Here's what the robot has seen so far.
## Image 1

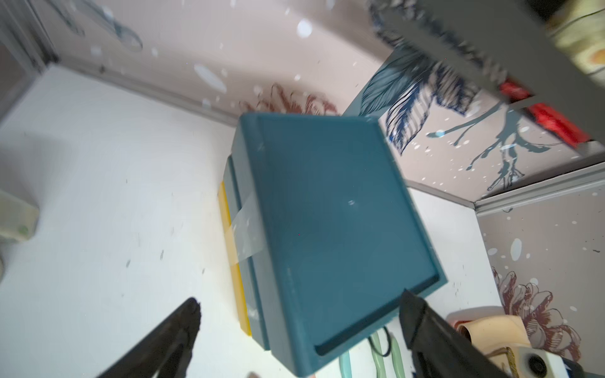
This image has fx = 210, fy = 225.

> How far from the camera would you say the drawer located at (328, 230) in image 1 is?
Depth: 7.6 inches.
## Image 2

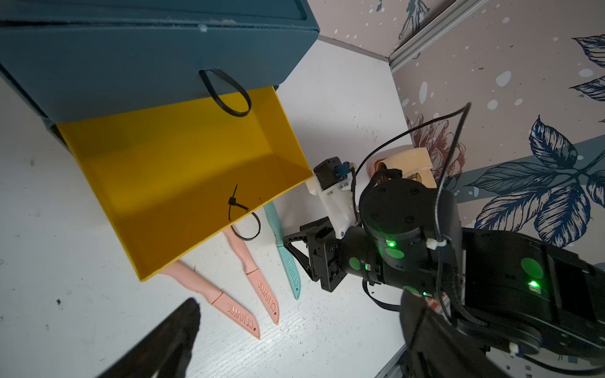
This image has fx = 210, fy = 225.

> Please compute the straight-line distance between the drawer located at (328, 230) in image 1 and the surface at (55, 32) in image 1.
Looks like 20.9 inches.
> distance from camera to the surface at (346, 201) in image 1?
Close to 8.4 inches.
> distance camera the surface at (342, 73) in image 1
Its depth is about 15.9 inches.
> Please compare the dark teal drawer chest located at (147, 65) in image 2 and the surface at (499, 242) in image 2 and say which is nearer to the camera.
the dark teal drawer chest located at (147, 65) in image 2
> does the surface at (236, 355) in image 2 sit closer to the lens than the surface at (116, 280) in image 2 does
No.
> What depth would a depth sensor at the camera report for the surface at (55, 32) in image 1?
The camera is 13.7 inches from the surface at (55, 32) in image 1.
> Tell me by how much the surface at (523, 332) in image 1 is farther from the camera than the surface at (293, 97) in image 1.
Roughly 4.5 inches.
